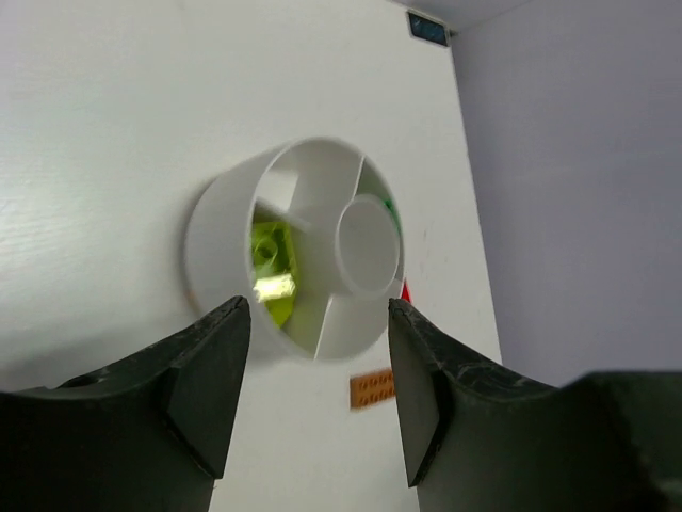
Counting only the direction the gripper points, the dish located at (218, 245) is ahead of the jaw tips by 7.8 centimeters.
The horizontal offset in the image from the tool tip to the dish located at (218, 245) is 6.2 centimeters left.
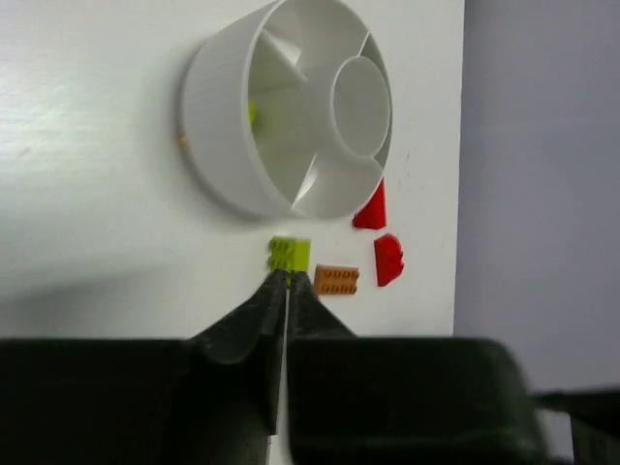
Counting only the direction the gripper points, the yellow-green lego located at (290, 254) is ahead of the jaw tips by 12.0 centimeters.
The horizontal offset in the image from the tool tip to the dish located at (218, 126) is 4.5 centimeters left.
